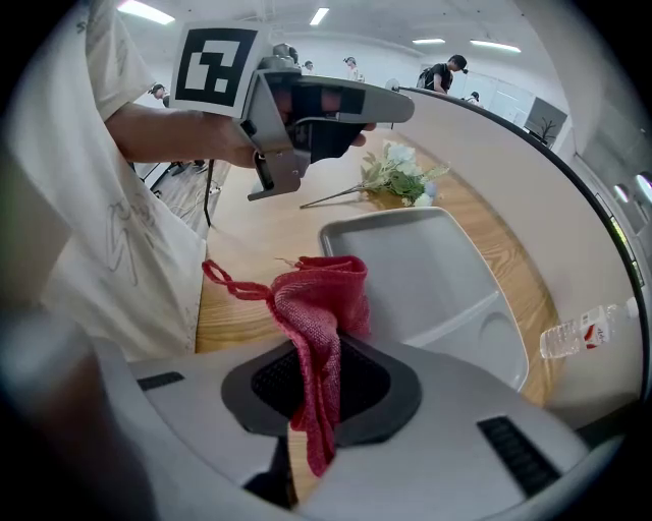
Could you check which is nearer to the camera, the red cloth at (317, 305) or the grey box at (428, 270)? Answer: red cloth
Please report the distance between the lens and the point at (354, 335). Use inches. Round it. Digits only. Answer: 4
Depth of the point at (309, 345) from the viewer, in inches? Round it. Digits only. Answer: 3
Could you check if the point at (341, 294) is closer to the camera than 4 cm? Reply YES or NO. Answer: NO
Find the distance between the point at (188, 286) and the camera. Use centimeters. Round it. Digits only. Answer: 19
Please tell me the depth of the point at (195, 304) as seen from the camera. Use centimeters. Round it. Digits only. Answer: 19
